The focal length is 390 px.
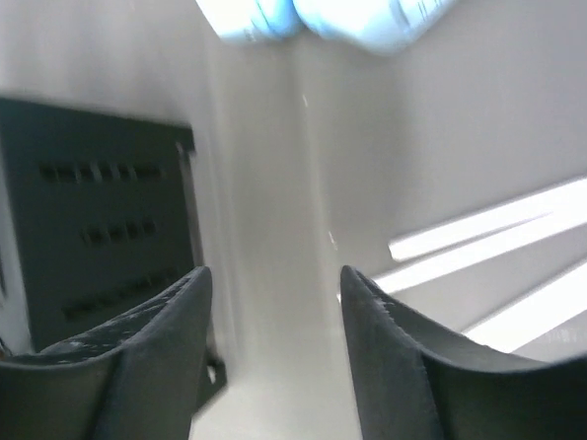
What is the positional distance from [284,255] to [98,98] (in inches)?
7.50

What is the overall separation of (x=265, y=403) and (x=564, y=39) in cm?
27.3

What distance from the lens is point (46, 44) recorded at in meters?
0.31

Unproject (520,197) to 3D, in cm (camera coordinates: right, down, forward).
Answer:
(11.6, -1.1, 19.8)

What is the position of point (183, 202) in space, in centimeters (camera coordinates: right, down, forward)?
(-7.2, -1.1, 24.9)

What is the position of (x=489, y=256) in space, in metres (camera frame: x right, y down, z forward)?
(0.104, 0.019, 0.206)

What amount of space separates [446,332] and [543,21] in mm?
179

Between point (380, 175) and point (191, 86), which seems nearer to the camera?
point (380, 175)

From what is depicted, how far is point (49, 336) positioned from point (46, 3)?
0.28m

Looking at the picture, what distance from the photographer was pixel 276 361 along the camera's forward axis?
262mm

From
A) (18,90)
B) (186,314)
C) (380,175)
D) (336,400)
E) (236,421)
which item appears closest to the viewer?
(186,314)

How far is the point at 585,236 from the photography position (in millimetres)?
190

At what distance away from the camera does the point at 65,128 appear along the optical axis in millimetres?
174

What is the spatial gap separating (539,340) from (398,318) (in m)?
0.15

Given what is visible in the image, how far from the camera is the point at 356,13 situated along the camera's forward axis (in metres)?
0.16

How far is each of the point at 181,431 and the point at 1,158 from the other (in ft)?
0.42

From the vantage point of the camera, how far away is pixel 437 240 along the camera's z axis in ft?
0.70

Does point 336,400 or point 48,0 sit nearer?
point 336,400

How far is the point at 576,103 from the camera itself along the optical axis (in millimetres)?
185

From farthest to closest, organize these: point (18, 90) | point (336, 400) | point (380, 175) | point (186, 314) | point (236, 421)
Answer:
point (18, 90), point (236, 421), point (336, 400), point (380, 175), point (186, 314)

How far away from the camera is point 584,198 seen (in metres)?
0.19

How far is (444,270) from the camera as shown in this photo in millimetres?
215

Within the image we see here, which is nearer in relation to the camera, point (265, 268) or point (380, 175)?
point (380, 175)
